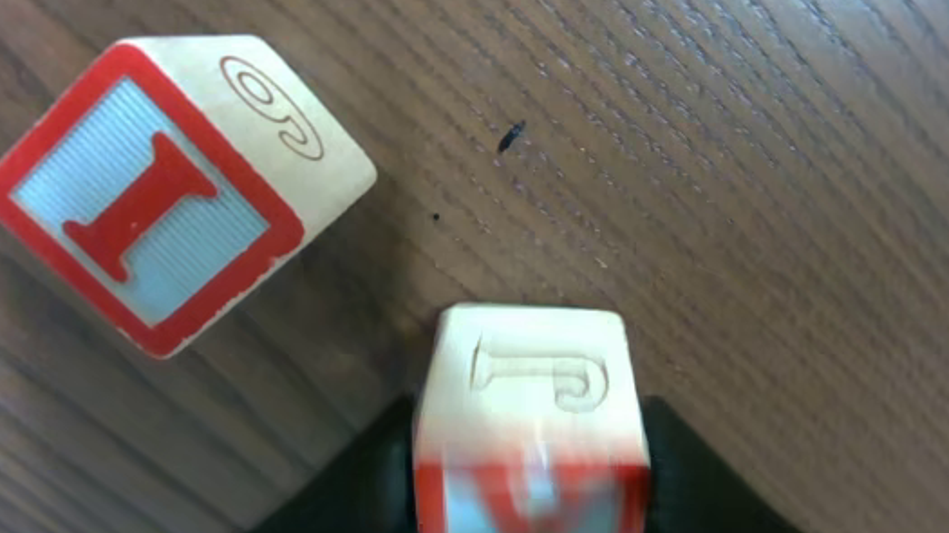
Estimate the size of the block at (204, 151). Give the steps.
Actual size ≈ 4.1 cm
Edges: (72, 284), (288, 68)
Size in the image = √((288 − 72)² + (284 − 68)²) = 305 px
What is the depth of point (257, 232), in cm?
6.9
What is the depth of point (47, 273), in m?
0.106
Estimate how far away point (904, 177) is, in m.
0.093
